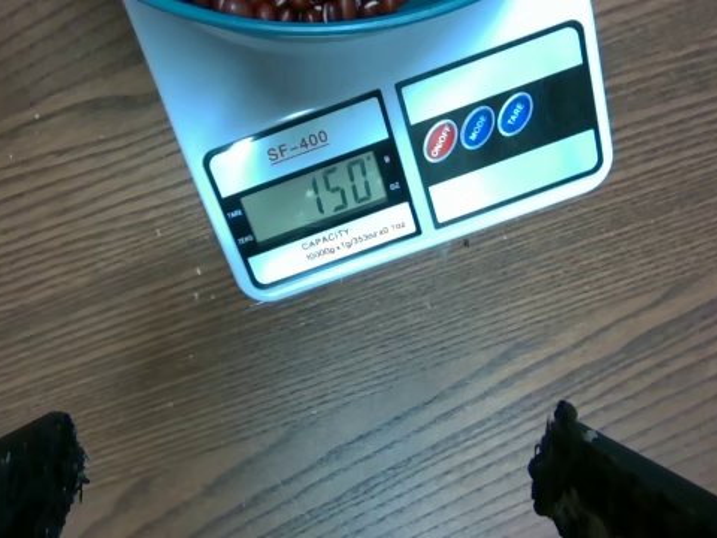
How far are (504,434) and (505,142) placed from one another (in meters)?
0.130

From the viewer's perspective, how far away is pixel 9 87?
0.585 ft

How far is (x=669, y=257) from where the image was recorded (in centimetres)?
21.9

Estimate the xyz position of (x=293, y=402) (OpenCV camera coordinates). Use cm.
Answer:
(-2.9, 5.9, 21.4)

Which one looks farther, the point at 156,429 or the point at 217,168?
the point at 156,429

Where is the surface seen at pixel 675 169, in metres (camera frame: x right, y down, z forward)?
(0.132, -0.041, 0.212)

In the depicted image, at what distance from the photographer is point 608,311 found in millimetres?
221

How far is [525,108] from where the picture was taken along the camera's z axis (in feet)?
0.597

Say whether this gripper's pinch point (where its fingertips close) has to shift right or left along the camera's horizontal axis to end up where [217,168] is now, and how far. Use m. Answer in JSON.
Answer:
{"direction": "left", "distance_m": 0.043}

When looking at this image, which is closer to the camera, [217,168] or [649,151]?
[217,168]

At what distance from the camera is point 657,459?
237 mm

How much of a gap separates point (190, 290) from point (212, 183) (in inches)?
2.03

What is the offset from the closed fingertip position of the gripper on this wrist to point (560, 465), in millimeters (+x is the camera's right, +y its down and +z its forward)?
(48, 4, 1)

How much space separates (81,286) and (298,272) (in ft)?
0.307

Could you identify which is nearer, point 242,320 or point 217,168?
point 217,168

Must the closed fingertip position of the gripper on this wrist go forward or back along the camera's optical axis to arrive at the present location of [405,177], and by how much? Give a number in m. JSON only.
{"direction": "forward", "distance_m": 0.089}

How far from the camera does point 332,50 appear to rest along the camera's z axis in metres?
0.167

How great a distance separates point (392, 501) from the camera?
8.99 inches

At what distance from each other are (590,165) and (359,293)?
0.103 metres

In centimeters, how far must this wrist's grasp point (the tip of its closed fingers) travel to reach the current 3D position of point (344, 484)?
14.5

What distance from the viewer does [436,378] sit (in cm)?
21.9

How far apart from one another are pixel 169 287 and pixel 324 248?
70 millimetres

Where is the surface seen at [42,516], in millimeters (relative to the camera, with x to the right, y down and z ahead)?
(-55, 43, 80)

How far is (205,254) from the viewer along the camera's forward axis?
19.8 cm

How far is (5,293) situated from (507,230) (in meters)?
0.214
